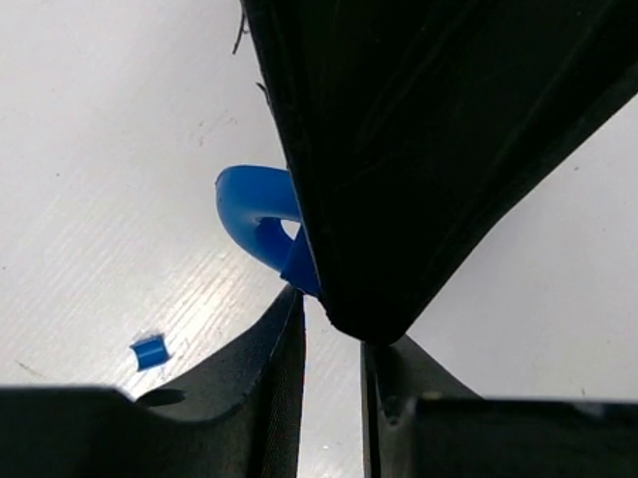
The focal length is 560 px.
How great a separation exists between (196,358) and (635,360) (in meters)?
0.266

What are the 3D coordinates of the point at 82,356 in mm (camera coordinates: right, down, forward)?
(-135, 67, 327)

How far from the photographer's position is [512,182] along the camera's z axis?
8.3 centimetres

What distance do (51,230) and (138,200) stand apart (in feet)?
0.170

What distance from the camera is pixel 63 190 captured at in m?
0.329

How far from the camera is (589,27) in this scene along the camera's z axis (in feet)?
0.238

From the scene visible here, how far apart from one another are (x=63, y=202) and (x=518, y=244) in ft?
0.885

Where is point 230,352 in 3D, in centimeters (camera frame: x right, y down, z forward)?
(-1.5, 2.0, 9.9)

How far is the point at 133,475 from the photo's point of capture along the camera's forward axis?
4.5cm

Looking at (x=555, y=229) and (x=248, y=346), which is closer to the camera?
(x=248, y=346)

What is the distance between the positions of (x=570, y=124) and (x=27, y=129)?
0.330 m

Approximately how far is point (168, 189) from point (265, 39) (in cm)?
27.4

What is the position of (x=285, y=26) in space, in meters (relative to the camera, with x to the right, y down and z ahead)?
(-0.004, -0.027, 0.069)

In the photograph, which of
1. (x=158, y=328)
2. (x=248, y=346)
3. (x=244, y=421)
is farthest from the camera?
(x=158, y=328)

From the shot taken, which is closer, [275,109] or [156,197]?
[275,109]

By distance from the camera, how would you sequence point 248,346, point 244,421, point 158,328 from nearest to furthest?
point 244,421, point 248,346, point 158,328

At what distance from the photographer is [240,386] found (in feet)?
0.268

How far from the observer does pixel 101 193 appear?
32.9 cm

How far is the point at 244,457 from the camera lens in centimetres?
6.9

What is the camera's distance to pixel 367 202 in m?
0.085

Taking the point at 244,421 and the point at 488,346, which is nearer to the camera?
the point at 244,421

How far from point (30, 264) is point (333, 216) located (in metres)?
0.295

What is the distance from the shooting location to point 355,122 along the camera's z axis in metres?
0.079
